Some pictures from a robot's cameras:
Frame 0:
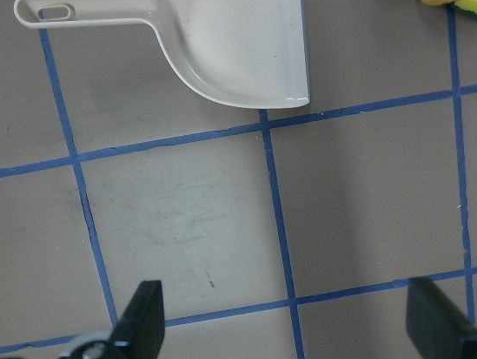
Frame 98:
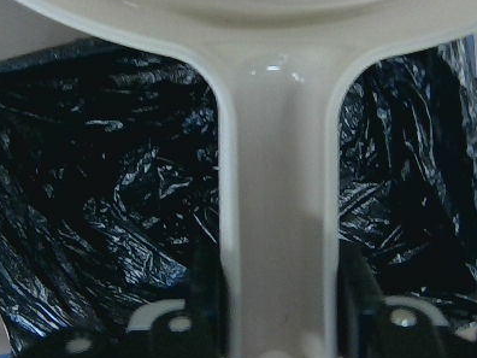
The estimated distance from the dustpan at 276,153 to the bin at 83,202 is 10.0 in.
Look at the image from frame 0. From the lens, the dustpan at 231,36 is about 18.8 in away.
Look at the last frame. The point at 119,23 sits 6.0 in from the camera.
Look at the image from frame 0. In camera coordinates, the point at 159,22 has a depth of 17.2 in.
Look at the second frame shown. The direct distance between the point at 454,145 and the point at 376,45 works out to 9.1 in.
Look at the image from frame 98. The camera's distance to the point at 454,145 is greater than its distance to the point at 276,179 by 8.3 in.
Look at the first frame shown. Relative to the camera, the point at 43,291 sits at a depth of 21.2 in.
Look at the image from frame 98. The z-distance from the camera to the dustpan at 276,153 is 5.6 in.
